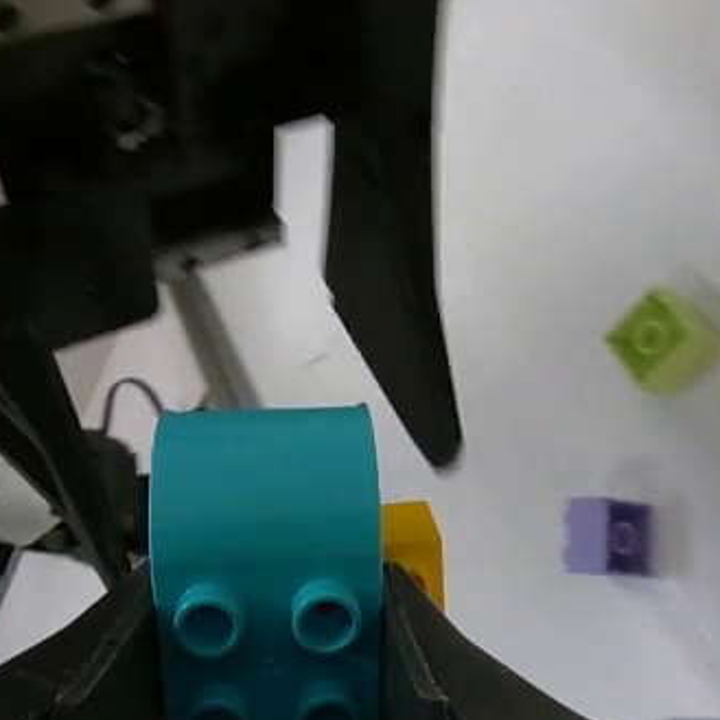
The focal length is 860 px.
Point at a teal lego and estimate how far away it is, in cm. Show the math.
Location: (263, 497)
Opposite edges: (157, 601), (382, 594)
Size in pixels = √((382 − 157)² + (601 − 594)²) = 225 px
Real size ≈ 3.1 cm
Depth = focal length × real size / size in pixels = 860 × 3.1 / 225 = 11.8 cm
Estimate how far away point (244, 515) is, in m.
0.116
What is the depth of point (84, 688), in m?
0.088
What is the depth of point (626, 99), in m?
0.399
